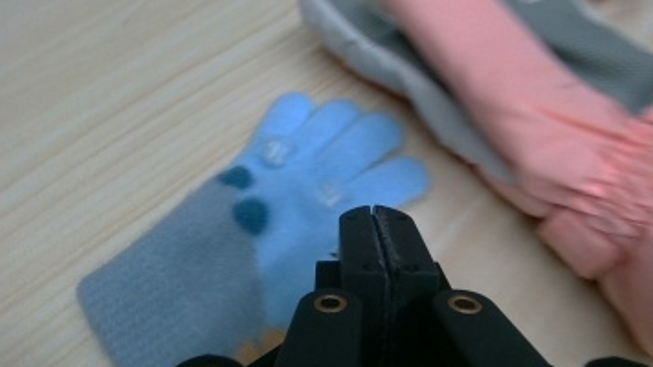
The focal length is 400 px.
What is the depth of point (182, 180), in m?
0.162
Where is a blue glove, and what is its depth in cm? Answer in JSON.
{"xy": [252, 222], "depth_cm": 14.9}
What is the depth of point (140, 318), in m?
0.138
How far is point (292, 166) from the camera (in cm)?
16.1
